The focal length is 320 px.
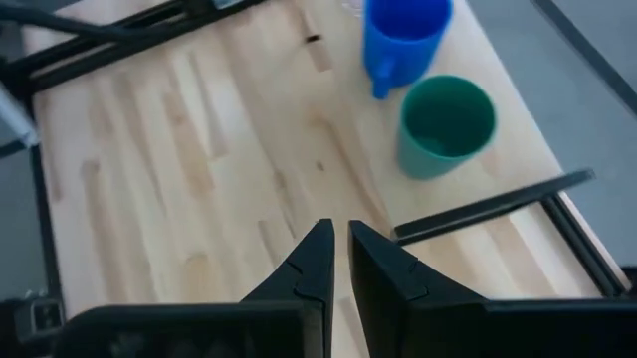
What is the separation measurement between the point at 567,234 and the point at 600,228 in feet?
2.927

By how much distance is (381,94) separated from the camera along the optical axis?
1.118 ft

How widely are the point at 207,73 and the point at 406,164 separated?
44.3cm

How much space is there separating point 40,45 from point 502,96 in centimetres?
82.9

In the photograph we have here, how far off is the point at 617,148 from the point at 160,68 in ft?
5.035

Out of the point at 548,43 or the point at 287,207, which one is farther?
the point at 548,43

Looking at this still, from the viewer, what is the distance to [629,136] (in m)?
1.203

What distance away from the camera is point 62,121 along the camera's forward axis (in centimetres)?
59.3

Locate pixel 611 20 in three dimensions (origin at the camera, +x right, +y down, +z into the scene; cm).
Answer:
(125.0, -66.9, 136.3)

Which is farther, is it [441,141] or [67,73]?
[67,73]

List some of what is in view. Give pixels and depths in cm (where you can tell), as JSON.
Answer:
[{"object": "dark green cup", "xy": [445, 124], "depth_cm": 32.3}, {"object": "blue mug", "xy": [403, 35]}]

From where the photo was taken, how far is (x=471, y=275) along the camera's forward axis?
0.462 m

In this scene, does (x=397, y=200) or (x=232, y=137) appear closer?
(x=397, y=200)

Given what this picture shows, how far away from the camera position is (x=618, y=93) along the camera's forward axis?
126.0 cm

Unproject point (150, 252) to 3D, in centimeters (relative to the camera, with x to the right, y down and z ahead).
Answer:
(-26.2, 11.7, 50.7)

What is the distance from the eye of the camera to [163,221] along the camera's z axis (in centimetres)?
52.0

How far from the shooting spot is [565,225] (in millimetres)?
465

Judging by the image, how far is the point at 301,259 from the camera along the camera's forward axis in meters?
0.075
